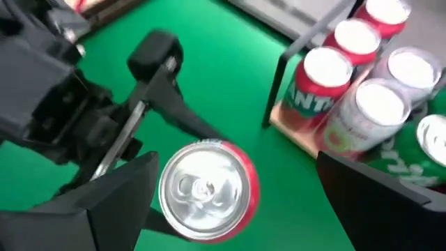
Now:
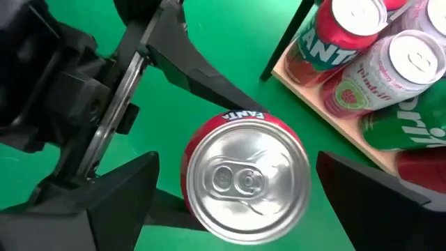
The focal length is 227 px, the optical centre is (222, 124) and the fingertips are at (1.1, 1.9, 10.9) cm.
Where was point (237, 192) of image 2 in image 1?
[195, 198]
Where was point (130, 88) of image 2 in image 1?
[134, 125]
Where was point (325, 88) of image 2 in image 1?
[318, 133]
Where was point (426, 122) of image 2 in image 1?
[405, 159]
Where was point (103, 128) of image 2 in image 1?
[111, 150]
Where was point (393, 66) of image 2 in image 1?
[362, 109]
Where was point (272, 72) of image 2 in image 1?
[269, 120]
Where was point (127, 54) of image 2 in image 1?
[134, 102]
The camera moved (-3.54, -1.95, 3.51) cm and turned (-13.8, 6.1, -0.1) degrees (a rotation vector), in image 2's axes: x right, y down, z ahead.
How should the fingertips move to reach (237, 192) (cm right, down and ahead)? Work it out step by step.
Match in image 1: (195, 198)
Lens distortion: small
Corrected for the turn = (195, 198) rotated by (13.8, -6.1, 0.1) degrees = (172, 142)
Parallax in x = 172 - 237 = -65 px
Pixels from centre = 172 - 222 = -50 px
Depth = (focal length * move right - pixels from centre * move ahead) / parallax = (227 * (-3.54) - (-50) * 3.51) / (-65) = (-803.58 - (-175.5)) / (-65) = -628.08 / (-65) = 9.7 cm
Right of the camera = (x - centre x) * depth / focal length = (237 - 222) * 9.7 / 227 = 0.6 cm
Down from the camera = (y - centre y) * depth / focal length = (192 - 124) * 9.7 / 227 = 2.9 cm
From the fingertips = (right, down, depth) - fingertips = (0.6, 2.9, 9.7) - (1.1, 1.9, 10.9) = (-0.5, 1.0, -1.2) cm
If I closed now, would that point be between the fingertips? yes
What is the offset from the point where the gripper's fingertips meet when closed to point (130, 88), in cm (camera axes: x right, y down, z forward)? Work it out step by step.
Match in image 1: (134, 125)
Lens distortion: small
Corrected for the turn = (134, 125) rotated by (13.8, -6.1, 0.1) degrees = (102, 68)
Parallax in x = 102 - 130 = -28 px
Pixels from centre = 102 - 222 = -120 px
Depth = (focal length * move right - pixels from centre * move ahead) / parallax = (227 * (-3.54) - (-120) * 3.51) / (-28) = (-803.58 - (-421.2)) / (-28) = -382.38 / (-28) = 13.7 cm
Right of the camera = (x - centre x) * depth / focal length = (130 - 222) * 13.7 / 227 = -5.6 cm
Down from the camera = (y - centre y) * depth / focal length = (88 - 124) * 13.7 / 227 = -2.2 cm
From the fingertips = (right, down, depth) - fingertips = (-5.6, -2.2, 13.7) - (1.1, 1.9, 10.9) = (-6.7, -4.1, 2.8) cm
If I closed now, would that point be between the fingertips? no
